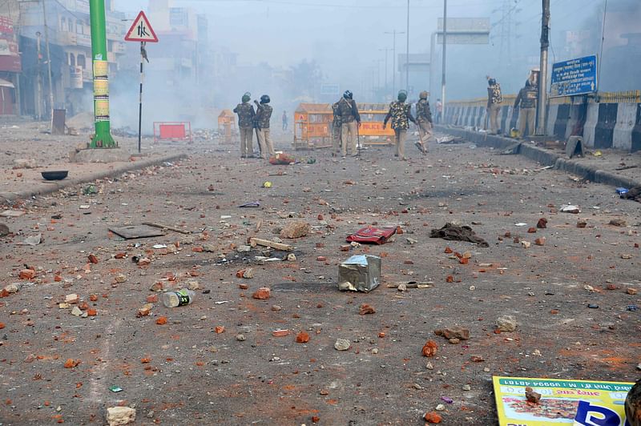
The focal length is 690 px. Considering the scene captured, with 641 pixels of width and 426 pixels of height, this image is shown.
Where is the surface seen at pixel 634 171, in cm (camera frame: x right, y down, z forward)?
(537, -70, 1185)

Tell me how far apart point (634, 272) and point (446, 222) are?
2640 mm

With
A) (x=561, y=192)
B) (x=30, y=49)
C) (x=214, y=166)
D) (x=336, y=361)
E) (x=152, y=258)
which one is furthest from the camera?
(x=30, y=49)

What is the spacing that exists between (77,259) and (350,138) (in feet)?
49.7

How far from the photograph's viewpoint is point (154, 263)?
5805 millimetres

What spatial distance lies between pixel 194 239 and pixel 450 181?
662 centimetres

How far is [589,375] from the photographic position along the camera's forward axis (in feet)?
11.0

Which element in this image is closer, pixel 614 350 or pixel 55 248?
pixel 614 350

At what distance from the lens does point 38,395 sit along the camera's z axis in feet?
10.6

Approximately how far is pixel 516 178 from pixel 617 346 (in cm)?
931

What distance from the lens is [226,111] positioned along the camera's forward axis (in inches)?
1169

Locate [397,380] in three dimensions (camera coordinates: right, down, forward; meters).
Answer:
(0.37, 0.81, 3.35)

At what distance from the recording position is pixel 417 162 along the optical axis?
56.2 ft

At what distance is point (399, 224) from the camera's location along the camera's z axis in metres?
7.72

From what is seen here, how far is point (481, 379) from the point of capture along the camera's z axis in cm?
334

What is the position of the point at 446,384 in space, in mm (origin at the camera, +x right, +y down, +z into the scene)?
(597, 813, 3283)

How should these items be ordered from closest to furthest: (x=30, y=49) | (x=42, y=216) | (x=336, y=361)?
(x=336, y=361) → (x=42, y=216) → (x=30, y=49)

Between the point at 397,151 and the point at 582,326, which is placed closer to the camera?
the point at 582,326

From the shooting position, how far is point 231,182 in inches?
488

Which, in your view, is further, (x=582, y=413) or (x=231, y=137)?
(x=231, y=137)

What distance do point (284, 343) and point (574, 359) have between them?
1540 millimetres

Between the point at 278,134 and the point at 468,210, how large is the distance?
31342 mm

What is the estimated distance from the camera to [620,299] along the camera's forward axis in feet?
15.4
